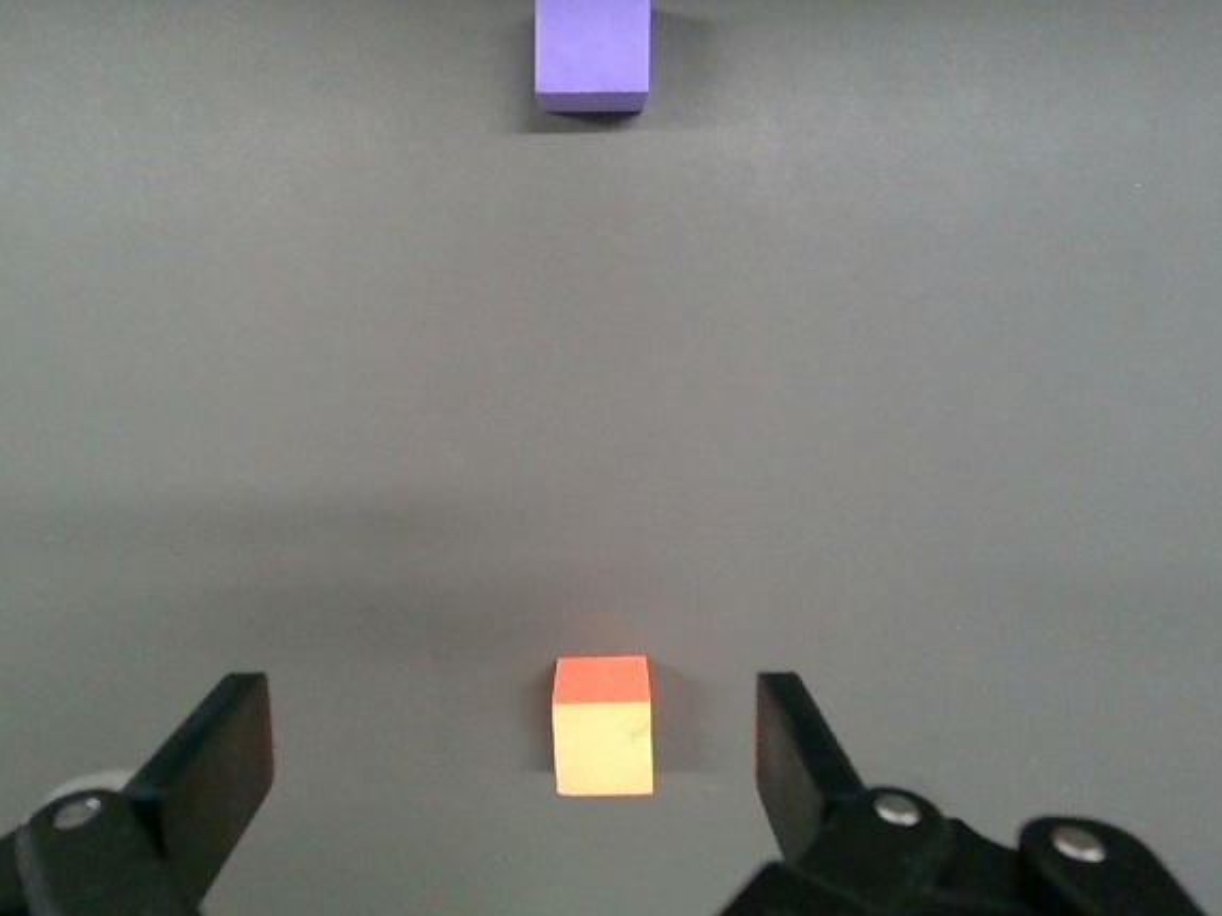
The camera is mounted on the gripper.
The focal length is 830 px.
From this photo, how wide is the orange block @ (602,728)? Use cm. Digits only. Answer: 6.0
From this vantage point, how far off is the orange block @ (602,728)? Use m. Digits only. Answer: 0.496
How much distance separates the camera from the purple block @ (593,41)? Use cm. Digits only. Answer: 45.0
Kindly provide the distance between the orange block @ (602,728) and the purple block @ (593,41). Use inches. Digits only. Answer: 15.6
